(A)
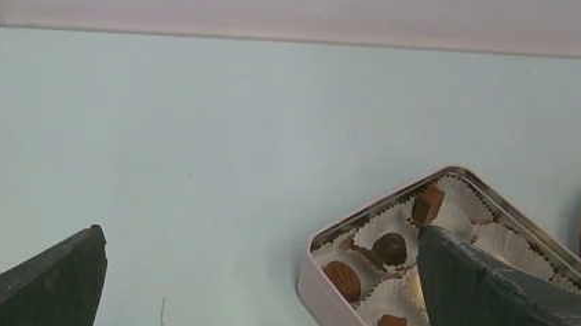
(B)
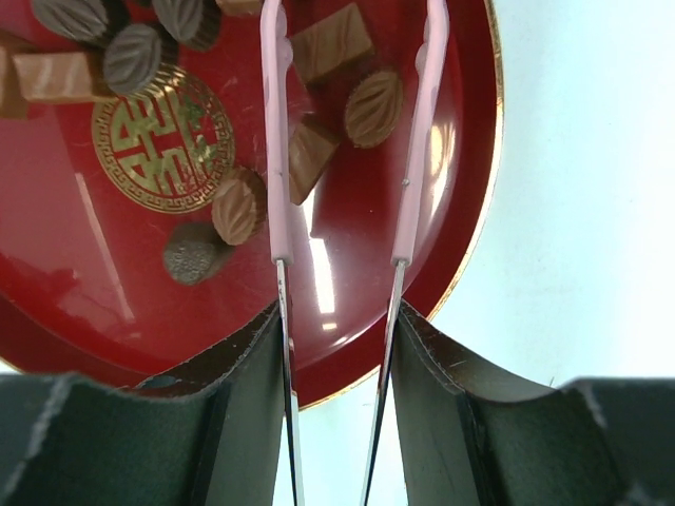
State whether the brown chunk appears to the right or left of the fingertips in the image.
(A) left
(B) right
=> A
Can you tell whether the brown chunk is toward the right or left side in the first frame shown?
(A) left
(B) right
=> B
